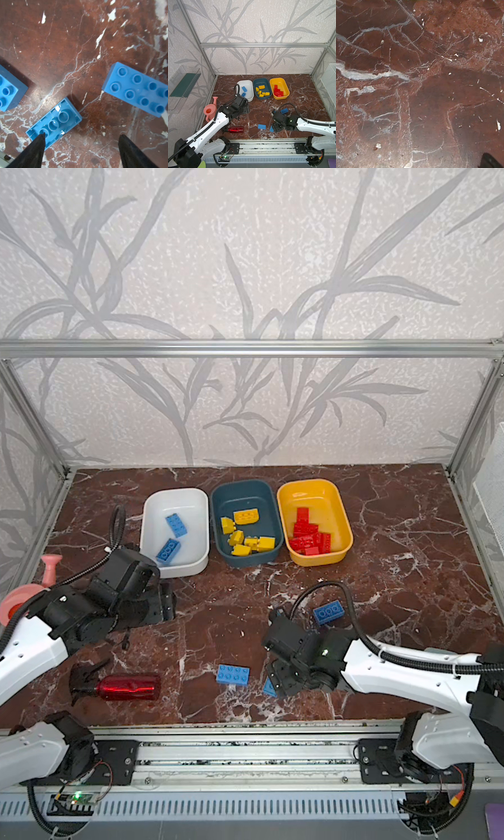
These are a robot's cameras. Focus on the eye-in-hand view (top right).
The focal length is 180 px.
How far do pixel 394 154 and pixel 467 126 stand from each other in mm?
101

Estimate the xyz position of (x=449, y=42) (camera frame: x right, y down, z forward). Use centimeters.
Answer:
(3.8, -5.4, 25.2)

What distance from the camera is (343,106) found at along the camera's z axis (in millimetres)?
219

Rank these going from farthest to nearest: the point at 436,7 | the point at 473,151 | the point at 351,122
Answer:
the point at 473,151, the point at 436,7, the point at 351,122

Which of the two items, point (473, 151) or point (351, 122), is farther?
point (473, 151)

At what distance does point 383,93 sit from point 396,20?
89mm

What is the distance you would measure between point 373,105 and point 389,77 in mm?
37

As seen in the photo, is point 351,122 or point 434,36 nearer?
point 351,122

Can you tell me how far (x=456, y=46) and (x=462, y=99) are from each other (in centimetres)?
6.8

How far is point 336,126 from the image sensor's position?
218mm

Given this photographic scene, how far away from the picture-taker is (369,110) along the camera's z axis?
22.7cm

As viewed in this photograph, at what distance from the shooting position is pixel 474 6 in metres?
0.26

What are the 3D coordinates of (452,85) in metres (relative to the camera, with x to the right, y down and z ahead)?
(0.042, 0.000, 0.255)

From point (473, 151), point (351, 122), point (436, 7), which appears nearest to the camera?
point (351, 122)

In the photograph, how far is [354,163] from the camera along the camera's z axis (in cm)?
22.5

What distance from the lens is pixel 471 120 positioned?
0.869 feet

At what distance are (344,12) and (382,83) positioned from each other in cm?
9.5

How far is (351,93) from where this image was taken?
0.22 meters

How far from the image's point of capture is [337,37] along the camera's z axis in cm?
21.2

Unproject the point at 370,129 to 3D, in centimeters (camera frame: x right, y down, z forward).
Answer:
(-6.1, 5.0, 22.9)

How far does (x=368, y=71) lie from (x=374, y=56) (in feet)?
0.06

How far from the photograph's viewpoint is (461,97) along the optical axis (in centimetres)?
25.9
